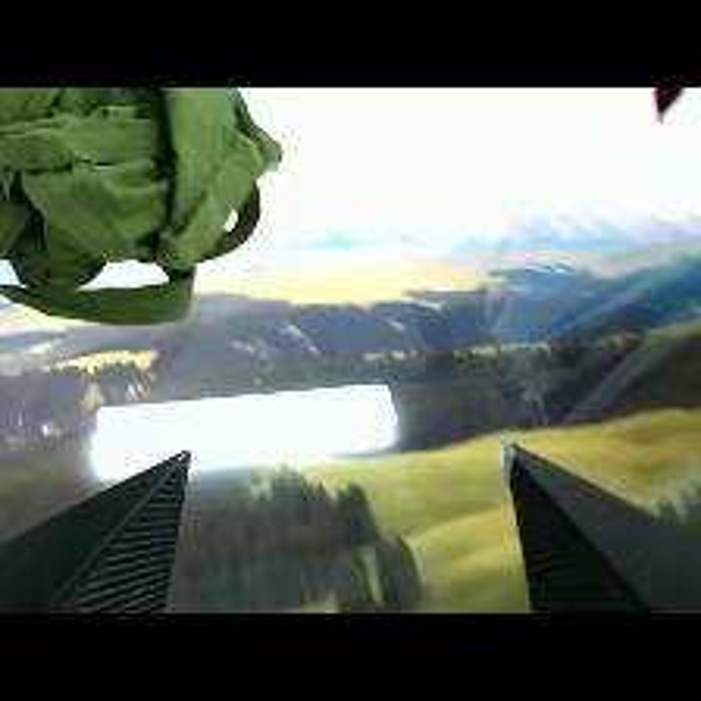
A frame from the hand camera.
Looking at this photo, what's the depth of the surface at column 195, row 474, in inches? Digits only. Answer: 21.8
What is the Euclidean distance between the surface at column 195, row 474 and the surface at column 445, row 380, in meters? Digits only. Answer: 0.248
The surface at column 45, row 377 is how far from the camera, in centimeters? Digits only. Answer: 55.3
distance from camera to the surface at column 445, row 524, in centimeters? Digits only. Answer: 59.9
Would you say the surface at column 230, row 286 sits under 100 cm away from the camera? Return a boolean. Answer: true
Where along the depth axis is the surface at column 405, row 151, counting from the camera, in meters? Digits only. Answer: 0.798
